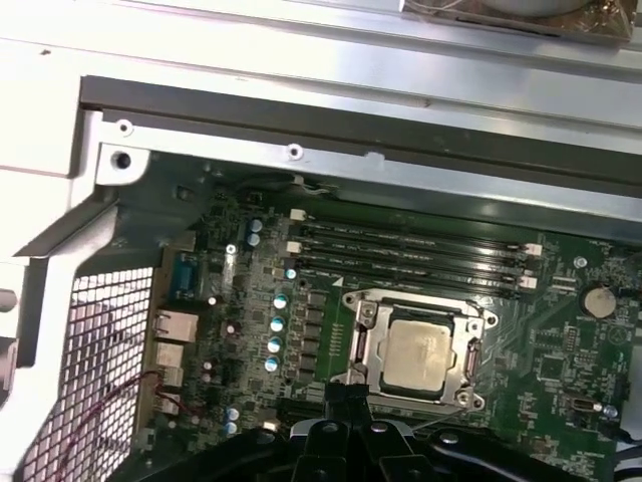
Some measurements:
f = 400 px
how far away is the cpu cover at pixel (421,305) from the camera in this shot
25.9 cm
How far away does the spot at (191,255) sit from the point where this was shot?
26.3 cm
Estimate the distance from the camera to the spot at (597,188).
11.2 cm
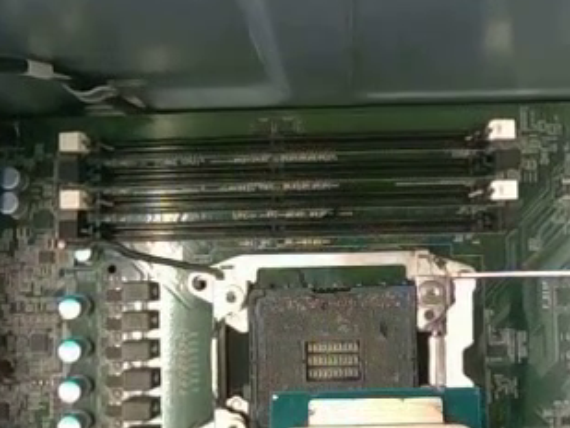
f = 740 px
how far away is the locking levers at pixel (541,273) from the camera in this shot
25.4 cm
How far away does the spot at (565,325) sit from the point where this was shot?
25.2 cm
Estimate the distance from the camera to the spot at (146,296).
26.2 cm
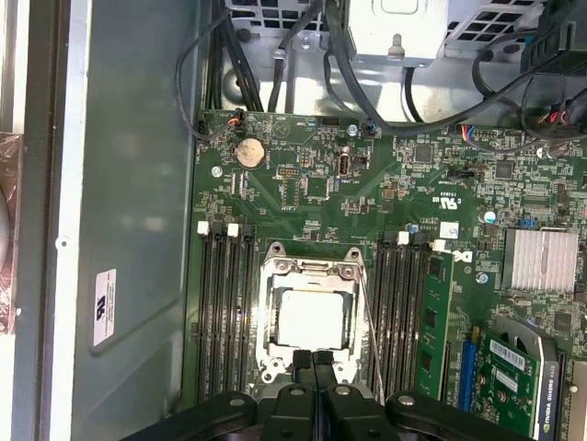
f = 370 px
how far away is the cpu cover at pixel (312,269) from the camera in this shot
25.6 cm
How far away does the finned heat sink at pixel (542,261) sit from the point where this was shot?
25.0 cm
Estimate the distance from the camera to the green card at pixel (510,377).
21.1 cm
